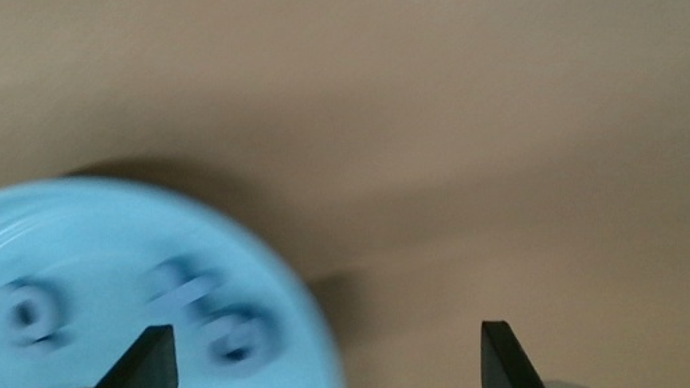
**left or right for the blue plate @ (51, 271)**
Left.

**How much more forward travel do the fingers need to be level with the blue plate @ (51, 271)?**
2.3 inches.

